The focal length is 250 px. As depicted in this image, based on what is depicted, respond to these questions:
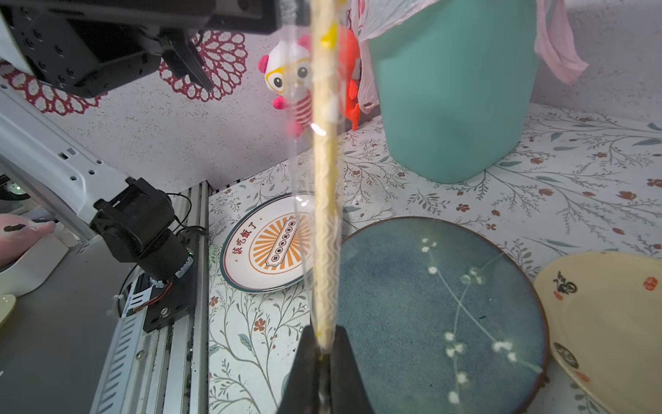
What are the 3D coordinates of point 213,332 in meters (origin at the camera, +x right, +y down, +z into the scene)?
(-0.151, 0.149, 0.313)

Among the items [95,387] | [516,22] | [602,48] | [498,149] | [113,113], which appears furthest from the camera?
[113,113]

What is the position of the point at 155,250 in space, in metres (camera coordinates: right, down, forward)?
(-0.262, 0.060, 0.359)

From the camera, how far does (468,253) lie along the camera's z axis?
283 millimetres

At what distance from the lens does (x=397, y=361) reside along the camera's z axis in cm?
23.0

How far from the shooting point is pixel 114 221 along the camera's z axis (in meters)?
0.30

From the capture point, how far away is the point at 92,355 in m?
0.33

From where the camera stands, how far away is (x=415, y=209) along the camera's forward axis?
38.2 centimetres

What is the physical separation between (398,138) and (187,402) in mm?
448

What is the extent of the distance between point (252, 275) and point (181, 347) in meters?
0.12

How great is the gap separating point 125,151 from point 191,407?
0.57 m

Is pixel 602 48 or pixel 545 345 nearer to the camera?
pixel 545 345

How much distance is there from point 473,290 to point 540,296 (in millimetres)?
55

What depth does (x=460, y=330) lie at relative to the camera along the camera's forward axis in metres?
0.24

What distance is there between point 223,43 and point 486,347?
2.263ft

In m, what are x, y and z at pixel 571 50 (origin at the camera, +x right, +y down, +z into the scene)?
(0.307, -0.186, 0.316)

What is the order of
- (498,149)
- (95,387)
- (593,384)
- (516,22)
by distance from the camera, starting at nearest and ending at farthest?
(593,384)
(516,22)
(95,387)
(498,149)

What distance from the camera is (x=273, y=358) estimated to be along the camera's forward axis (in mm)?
271

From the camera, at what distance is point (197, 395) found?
260 millimetres

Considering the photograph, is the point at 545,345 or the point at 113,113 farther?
the point at 113,113

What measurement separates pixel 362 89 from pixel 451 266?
0.976ft

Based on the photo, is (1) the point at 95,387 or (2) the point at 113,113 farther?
(2) the point at 113,113

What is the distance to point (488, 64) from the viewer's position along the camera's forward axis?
29.3 cm
